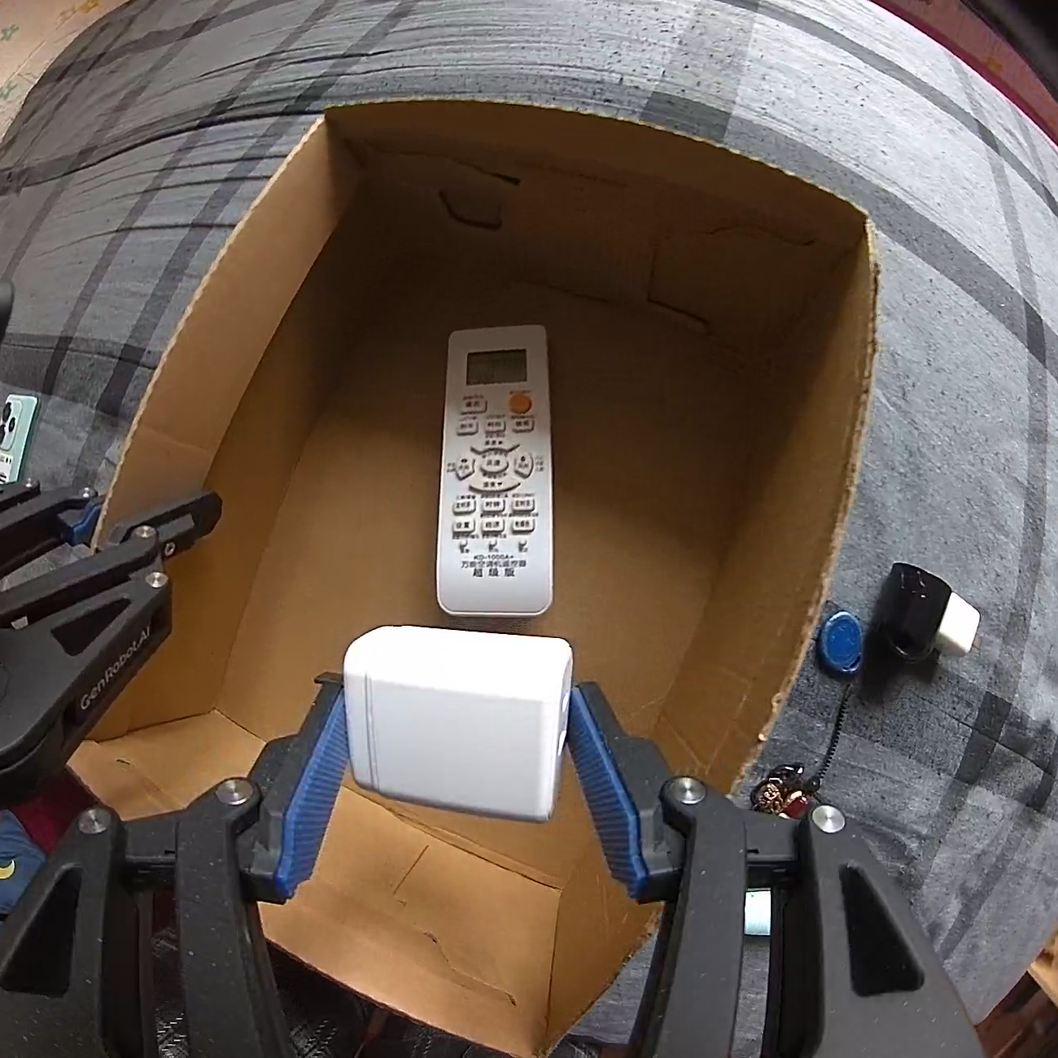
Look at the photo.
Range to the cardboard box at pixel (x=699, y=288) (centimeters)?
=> It's about 18.0 cm away.
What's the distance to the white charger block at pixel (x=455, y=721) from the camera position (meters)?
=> About 0.101 m.
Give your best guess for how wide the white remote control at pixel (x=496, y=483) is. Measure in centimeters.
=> Somewhere near 4.6 cm.
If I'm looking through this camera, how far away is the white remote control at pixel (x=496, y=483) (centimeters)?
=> Looks like 20.5 cm.
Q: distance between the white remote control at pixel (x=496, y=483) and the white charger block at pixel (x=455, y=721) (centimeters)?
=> About 12.4 cm, straight-line.
